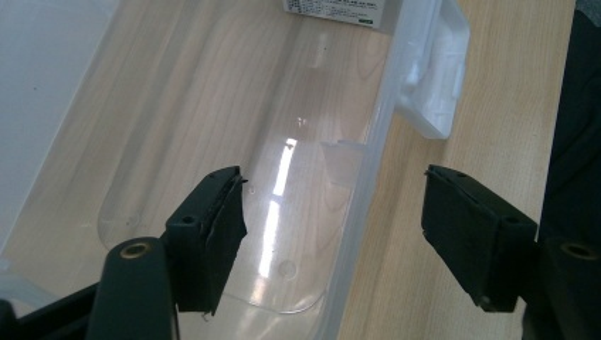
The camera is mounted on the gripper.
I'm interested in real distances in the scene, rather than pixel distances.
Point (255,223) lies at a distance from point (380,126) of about 0.109 meters.
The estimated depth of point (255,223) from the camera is 0.213 meters.
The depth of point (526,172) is 0.197 meters.
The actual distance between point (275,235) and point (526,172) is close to 0.169 meters.
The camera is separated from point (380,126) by 0.213 meters.
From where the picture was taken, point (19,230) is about 0.232 meters away.
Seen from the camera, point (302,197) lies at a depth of 0.213 meters.
